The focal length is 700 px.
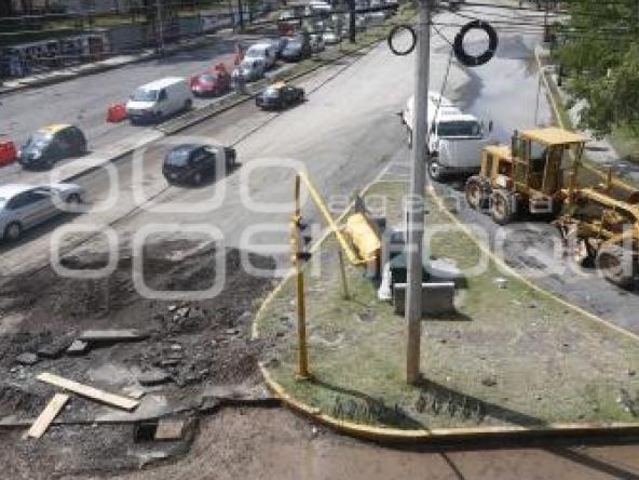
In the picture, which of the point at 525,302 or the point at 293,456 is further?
the point at 525,302

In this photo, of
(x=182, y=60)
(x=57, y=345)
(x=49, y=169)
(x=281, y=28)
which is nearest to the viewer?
(x=57, y=345)

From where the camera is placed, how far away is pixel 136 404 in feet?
40.9

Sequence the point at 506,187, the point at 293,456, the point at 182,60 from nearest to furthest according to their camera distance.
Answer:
the point at 293,456
the point at 506,187
the point at 182,60

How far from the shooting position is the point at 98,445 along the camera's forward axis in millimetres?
11638

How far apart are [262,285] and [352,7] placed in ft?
117

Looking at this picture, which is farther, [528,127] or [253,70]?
[253,70]

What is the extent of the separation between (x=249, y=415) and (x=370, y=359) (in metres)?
2.51

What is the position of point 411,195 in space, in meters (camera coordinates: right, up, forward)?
(1.44, 0.70, 10.84)

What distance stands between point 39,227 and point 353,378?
14170 millimetres

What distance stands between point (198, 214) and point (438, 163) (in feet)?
27.9

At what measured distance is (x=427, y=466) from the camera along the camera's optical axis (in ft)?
35.1

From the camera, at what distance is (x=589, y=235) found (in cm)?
1721

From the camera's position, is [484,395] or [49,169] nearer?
[484,395]

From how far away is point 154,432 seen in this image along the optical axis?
11936 mm

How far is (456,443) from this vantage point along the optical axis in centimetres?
1111

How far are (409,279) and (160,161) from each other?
792 inches

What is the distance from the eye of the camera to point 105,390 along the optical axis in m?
13.0

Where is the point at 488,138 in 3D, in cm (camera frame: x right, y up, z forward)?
(606, 362, 2474)

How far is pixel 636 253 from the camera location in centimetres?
1570

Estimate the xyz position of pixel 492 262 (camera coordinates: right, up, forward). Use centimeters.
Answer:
(436, -56, 1745)

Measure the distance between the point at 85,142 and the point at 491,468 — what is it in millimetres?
26284

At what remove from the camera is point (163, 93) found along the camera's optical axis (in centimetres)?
3701
